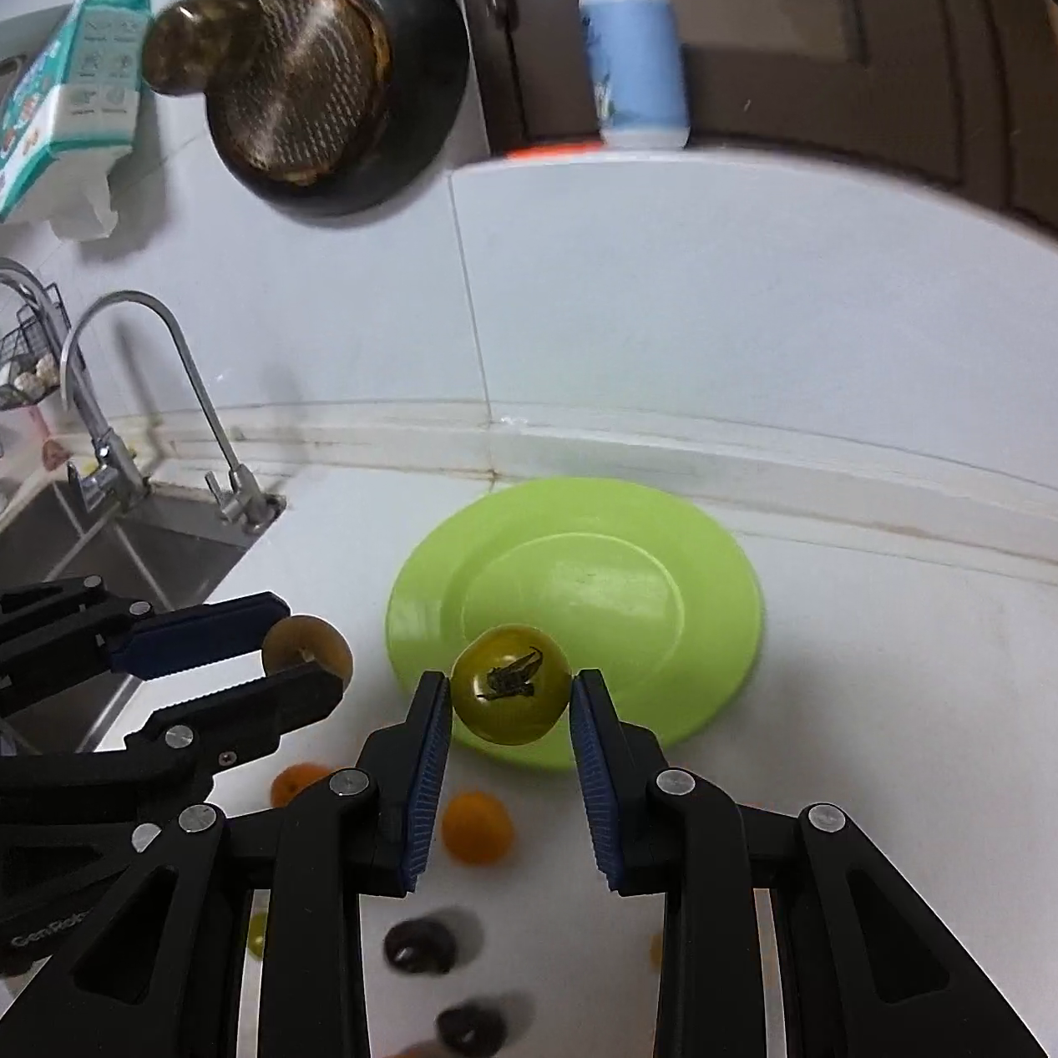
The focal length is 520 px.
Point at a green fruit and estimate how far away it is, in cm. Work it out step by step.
Position in the image: (513, 679)
Edge pixels: (474, 732), (546, 636)
Apparent size = sqrt((546 - 474)^2 + (732 - 636)^2) = 120 px
Physical size ≈ 2.8 cm
Distance from the camera = focal length * physical size / apparent size = 520 * 2.8 / 120 = 12.1 cm
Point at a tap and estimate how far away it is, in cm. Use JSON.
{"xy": [245, 502], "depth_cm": 42.6}
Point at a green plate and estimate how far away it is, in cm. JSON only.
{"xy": [639, 584], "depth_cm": 31.1}
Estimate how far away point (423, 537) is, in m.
0.380
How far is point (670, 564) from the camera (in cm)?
31.4
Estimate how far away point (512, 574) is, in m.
0.331
